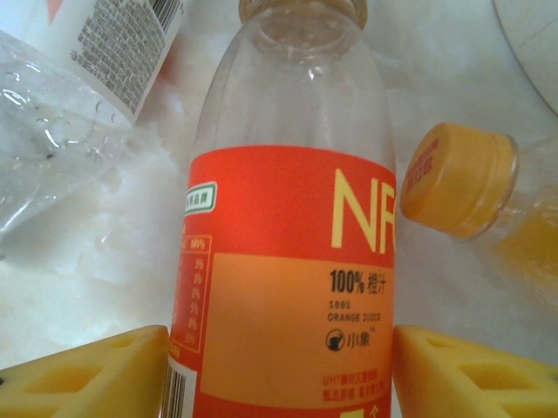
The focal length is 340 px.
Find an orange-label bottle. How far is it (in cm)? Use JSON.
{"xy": [283, 318], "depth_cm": 6.9}
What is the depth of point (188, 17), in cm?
13.9
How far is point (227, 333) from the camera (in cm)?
7.0
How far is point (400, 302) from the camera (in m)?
0.125
